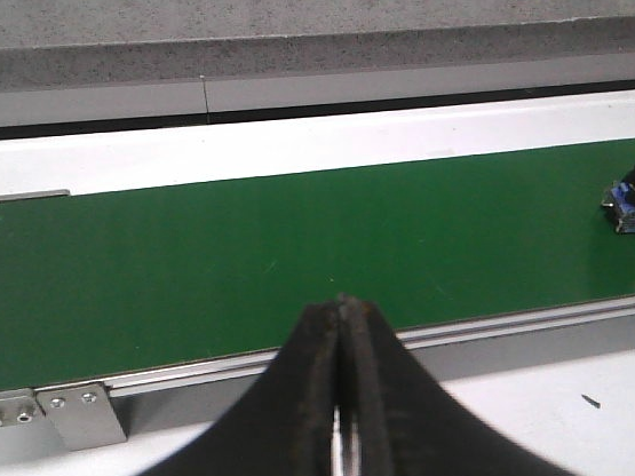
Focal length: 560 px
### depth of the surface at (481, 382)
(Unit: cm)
38.3 cm

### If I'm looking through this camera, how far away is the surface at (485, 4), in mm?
571 mm

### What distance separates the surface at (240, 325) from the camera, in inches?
13.0 in

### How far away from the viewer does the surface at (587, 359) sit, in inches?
15.6 in

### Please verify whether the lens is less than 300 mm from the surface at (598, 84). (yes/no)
No

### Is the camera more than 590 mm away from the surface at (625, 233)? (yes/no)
No

